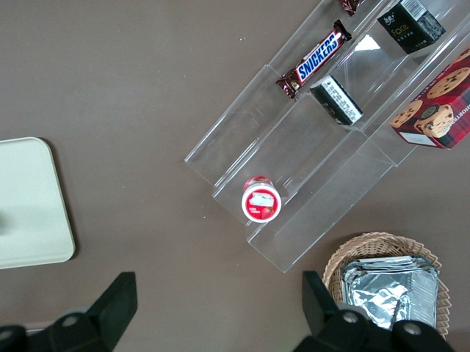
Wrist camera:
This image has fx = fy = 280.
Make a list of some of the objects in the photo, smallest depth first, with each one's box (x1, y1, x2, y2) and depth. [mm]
1. red cookie box: [391, 46, 470, 149]; 305 mm
2. small black box: [377, 0, 446, 54]; 375 mm
3. small black box: [310, 76, 363, 125]; 388 mm
4. red and white container: [242, 176, 281, 223]; 391 mm
5. Snickers candy bar: [276, 20, 352, 98]; 483 mm
6. clear acrylic tray: [185, 0, 470, 271]; 497 mm
7. wicker basket: [322, 232, 451, 337]; 528 mm
8. silver foil package: [341, 256, 438, 329]; 533 mm
9. white tray: [0, 137, 75, 269]; 593 mm

